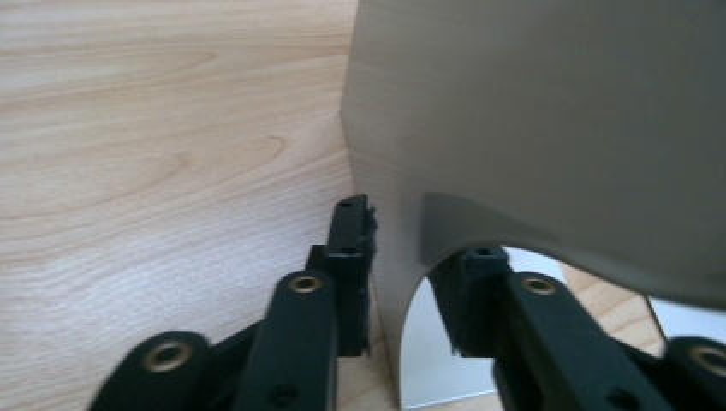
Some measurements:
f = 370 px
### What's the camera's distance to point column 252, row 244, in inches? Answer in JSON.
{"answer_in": 6}

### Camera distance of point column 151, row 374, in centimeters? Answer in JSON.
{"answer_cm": 5}

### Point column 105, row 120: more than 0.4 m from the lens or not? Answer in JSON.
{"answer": false}

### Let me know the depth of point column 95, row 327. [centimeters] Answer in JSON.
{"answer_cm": 12}

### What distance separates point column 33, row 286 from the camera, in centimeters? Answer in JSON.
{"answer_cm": 12}

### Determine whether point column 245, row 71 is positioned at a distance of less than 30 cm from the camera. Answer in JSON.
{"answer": true}

